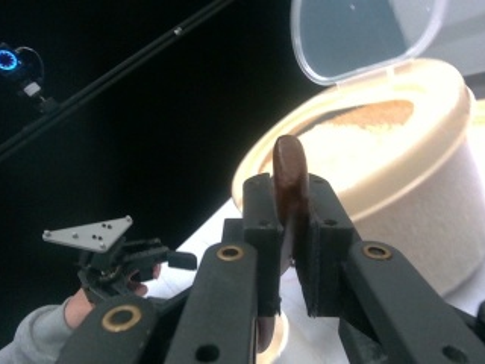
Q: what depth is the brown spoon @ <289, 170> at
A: approx. 0.087 m
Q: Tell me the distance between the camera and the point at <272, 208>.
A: approx. 0.089 m
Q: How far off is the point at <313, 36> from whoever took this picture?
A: approx. 0.333 m
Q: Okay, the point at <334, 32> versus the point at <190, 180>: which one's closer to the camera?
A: the point at <334, 32>
